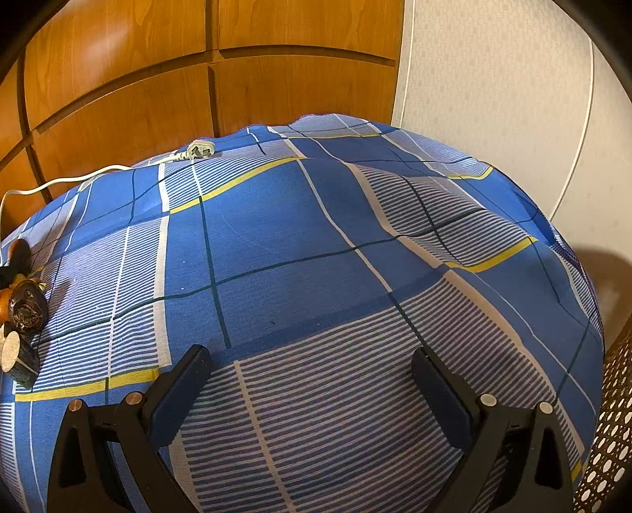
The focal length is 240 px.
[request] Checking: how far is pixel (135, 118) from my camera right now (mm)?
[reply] 263
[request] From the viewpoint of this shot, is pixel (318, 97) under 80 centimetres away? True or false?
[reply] True
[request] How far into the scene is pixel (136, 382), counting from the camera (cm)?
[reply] 9.3
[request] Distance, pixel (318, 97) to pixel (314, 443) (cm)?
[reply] 51.6
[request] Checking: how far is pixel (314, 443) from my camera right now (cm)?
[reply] 8.3
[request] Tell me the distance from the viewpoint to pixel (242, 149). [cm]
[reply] 29.8
